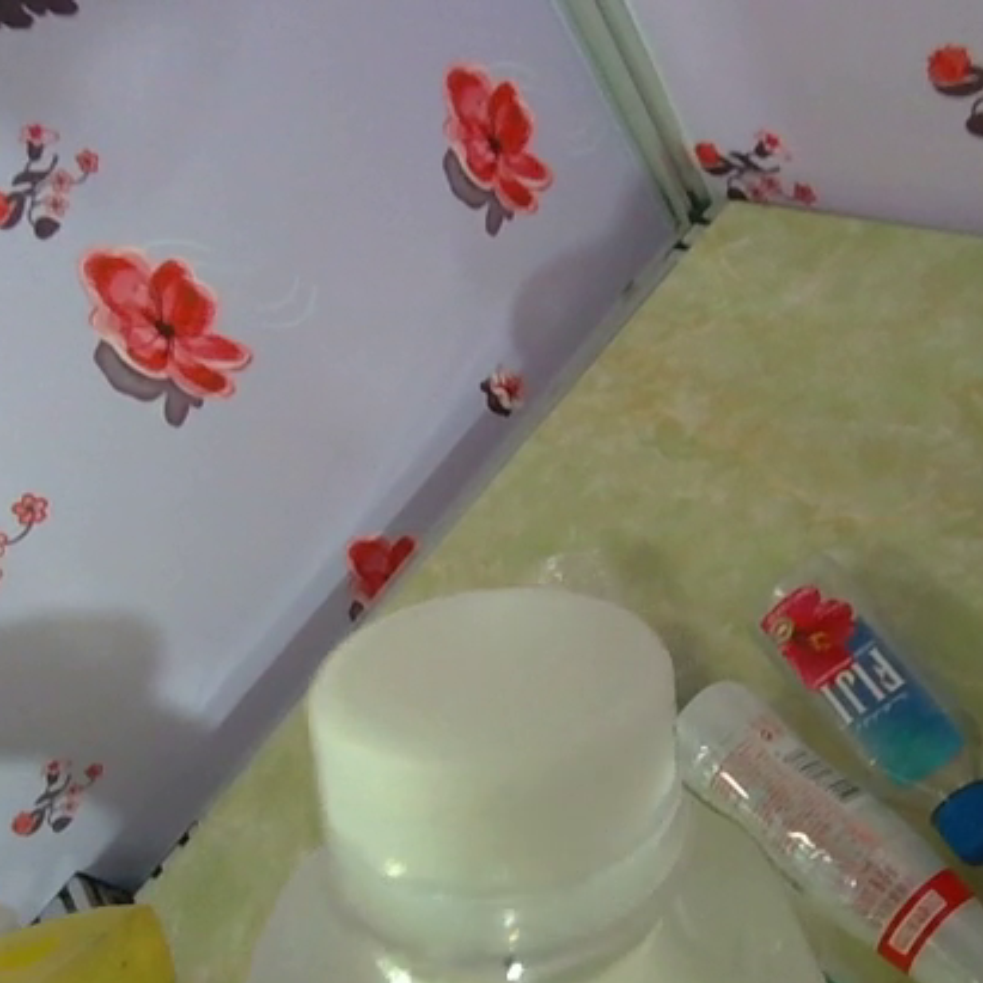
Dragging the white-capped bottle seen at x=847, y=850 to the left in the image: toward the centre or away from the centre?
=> toward the centre
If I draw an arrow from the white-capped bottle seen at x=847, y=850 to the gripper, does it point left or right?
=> left
